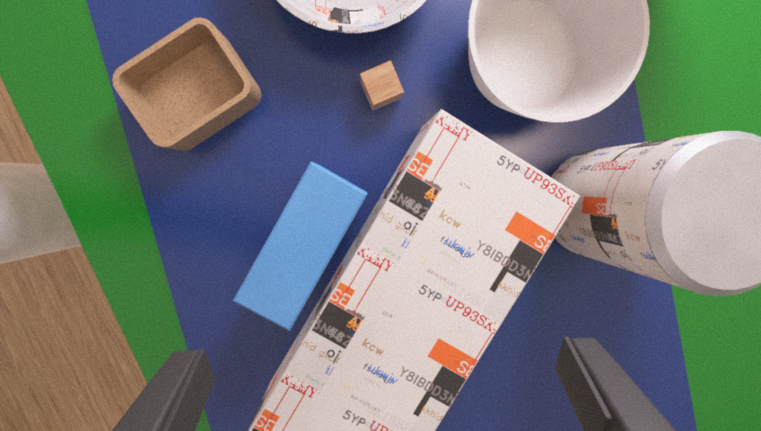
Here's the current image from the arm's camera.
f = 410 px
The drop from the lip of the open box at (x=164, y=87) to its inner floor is 0.9 inches.
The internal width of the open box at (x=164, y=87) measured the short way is 1.8 inches.
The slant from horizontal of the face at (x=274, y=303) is 0°.
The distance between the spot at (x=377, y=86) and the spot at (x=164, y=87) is 5.5 inches.
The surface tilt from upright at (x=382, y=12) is 39°.
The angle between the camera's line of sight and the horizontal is 85°.
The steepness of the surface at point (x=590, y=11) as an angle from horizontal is 74°.
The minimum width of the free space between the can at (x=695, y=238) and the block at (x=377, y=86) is 4.6 inches.
